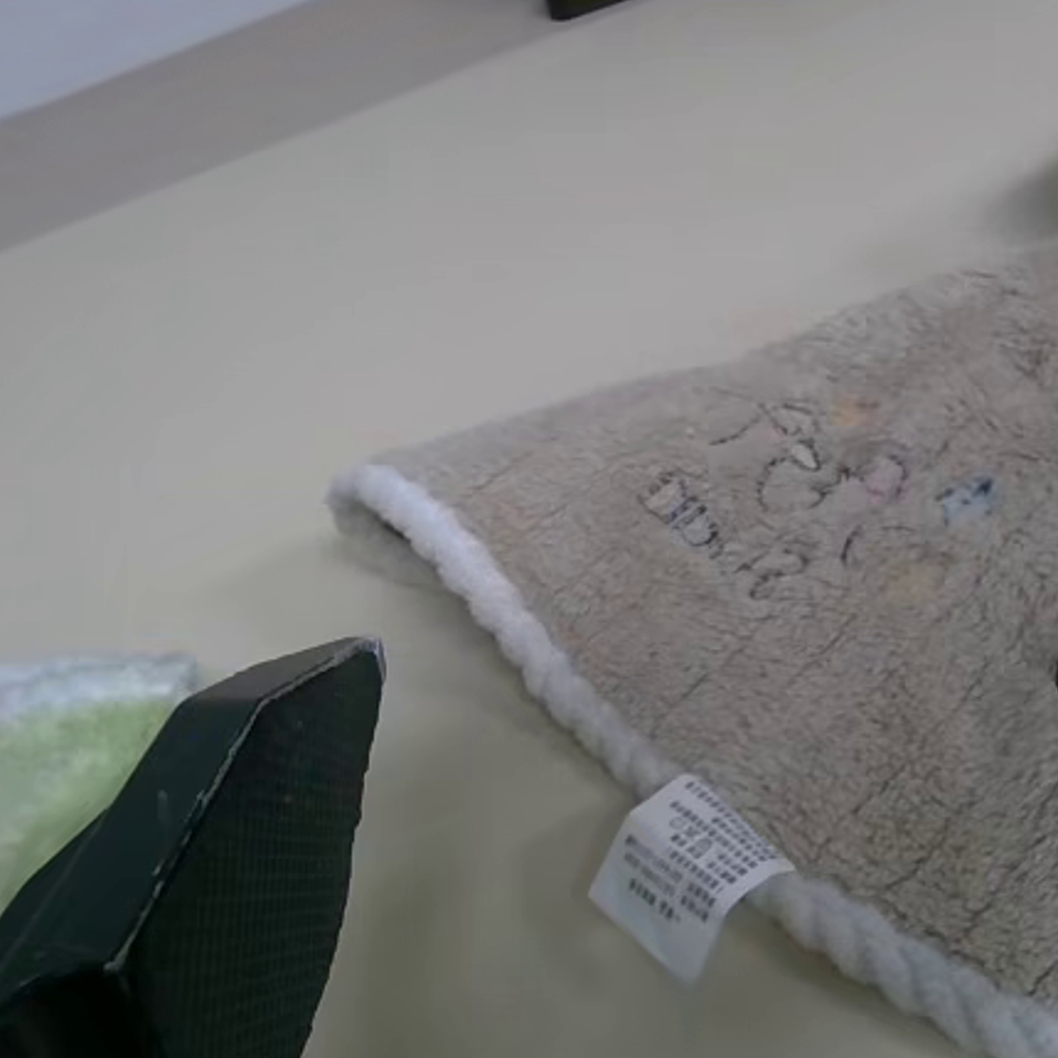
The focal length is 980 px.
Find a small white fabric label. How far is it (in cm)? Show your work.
Pixel: (687, 855)
Endpoints: (630, 932), (736, 813)
Span in pixels = √((736 - 630)² + (932 - 813)²) = 159 px
True span ≈ 2.5 cm
Distance = focal length · true span / span in pixels = 980 · 2.5 / 159 = 15.4 cm
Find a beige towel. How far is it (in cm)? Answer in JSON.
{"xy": [795, 572], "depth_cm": 17.9}
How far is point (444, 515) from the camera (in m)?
0.19
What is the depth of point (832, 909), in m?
0.14
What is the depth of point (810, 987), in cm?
13.8
